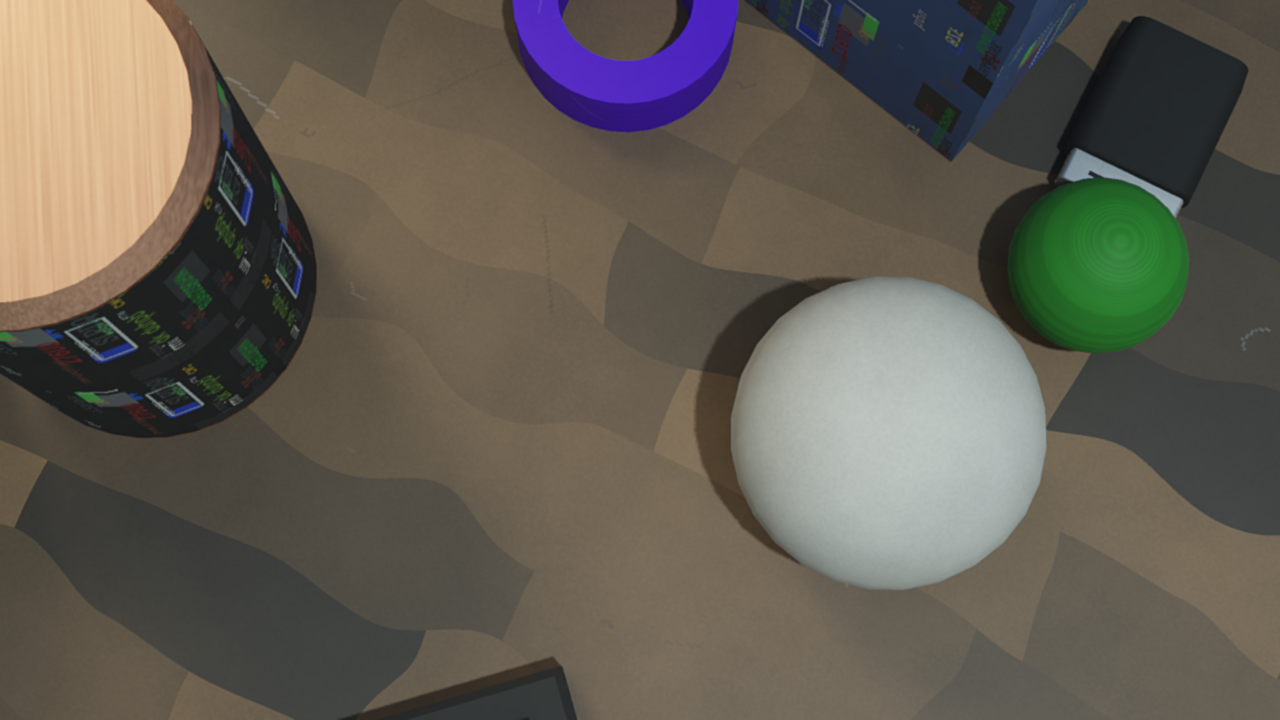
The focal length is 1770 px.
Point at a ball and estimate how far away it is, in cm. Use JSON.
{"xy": [888, 433], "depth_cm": 34.4}
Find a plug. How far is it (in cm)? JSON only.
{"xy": [1155, 113], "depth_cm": 41.8}
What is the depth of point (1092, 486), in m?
0.409
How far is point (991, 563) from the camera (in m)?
0.405
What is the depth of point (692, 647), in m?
0.400
